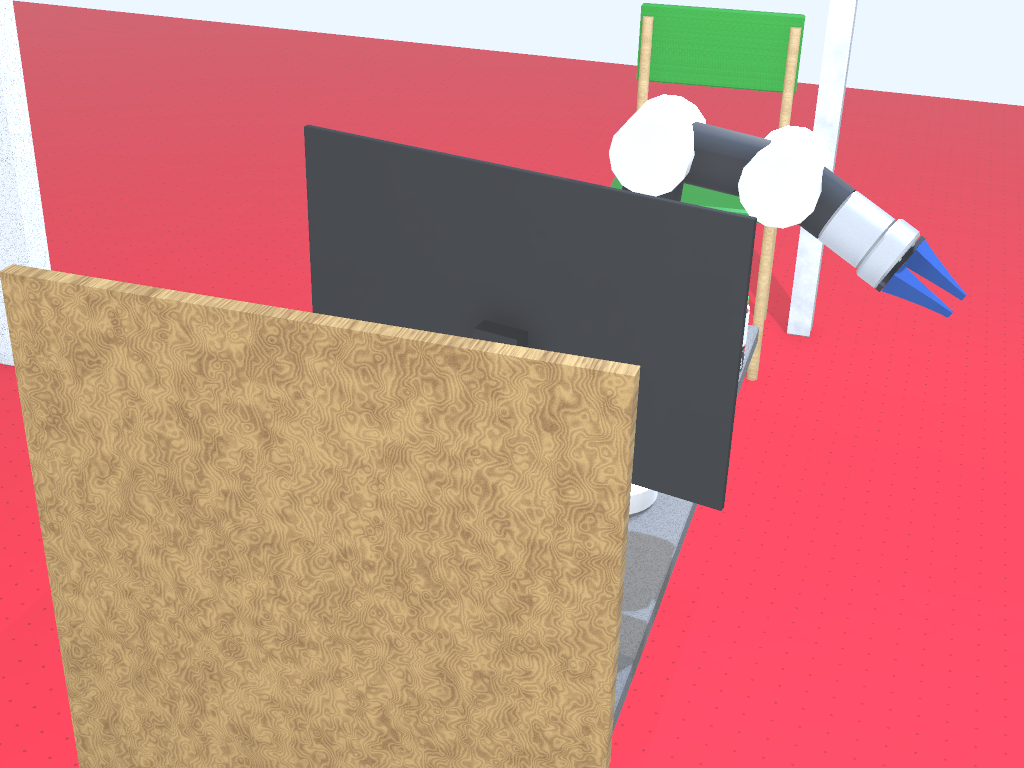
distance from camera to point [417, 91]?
It's about 5.8 metres away.
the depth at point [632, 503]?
It's 1.7 metres away.
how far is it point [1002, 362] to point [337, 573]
Somewhere around 2.8 metres.
